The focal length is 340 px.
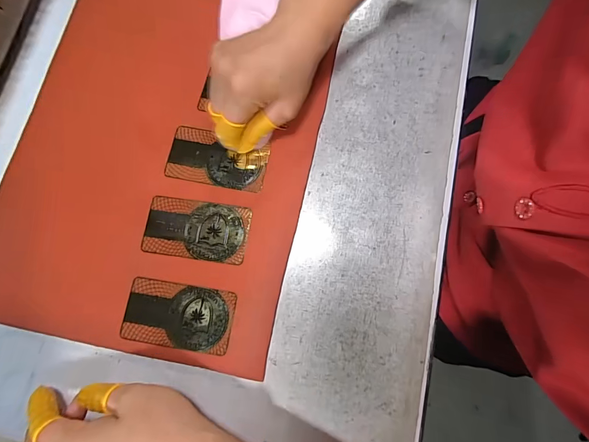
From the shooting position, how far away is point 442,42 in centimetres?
31.8

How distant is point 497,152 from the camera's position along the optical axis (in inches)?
8.93

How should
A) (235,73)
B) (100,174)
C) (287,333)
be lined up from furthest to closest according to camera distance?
(100,174) > (287,333) > (235,73)

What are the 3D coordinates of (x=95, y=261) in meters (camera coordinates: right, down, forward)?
(-0.163, 0.033, 0.282)

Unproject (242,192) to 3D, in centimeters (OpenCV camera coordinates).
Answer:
(-4.4, -2.4, 28.9)

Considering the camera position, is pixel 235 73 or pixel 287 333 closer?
pixel 235 73

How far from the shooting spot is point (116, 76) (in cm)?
33.3

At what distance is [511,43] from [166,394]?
1.46 m

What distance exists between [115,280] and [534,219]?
300 mm

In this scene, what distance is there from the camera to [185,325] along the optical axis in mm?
267

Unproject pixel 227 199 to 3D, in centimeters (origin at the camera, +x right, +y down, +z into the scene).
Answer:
(-5.7, -1.8, 28.8)

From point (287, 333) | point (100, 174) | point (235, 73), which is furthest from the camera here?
point (100, 174)

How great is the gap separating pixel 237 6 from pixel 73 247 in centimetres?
25.2

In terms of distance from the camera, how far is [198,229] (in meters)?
0.28

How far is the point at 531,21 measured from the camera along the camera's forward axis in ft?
3.72

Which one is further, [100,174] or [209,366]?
[100,174]

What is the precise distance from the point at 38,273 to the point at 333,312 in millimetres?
242

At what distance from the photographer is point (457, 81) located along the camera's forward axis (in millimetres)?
310

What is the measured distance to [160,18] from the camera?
1.146ft

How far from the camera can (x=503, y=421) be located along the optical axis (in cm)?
95.7

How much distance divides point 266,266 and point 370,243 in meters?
0.09

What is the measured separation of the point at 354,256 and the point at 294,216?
0.199 ft

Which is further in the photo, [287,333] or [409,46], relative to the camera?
[409,46]
